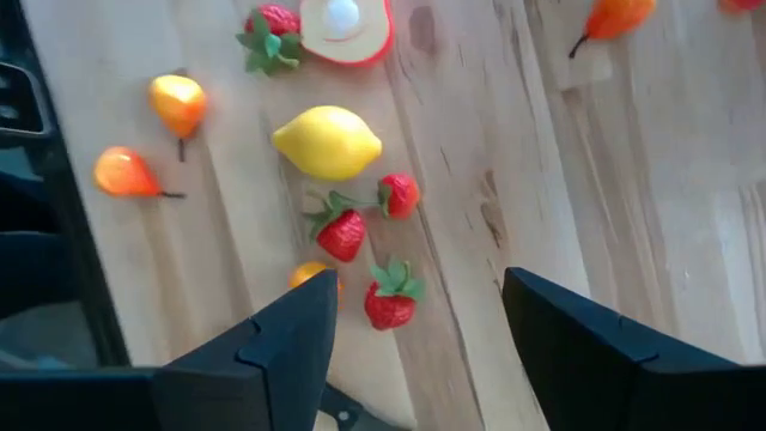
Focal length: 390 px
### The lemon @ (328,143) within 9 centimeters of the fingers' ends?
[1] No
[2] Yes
[1] No

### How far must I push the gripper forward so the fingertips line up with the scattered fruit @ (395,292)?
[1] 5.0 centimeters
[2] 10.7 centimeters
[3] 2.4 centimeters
[2] 10.7 centimeters

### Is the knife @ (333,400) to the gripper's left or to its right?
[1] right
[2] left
[2] left

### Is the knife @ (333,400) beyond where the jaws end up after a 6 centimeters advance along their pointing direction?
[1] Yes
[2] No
[1] Yes

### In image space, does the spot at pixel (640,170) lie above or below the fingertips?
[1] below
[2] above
[2] above

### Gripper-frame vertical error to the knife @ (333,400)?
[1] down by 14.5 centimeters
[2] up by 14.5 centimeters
[1] down by 14.5 centimeters

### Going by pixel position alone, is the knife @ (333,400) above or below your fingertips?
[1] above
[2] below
[2] below

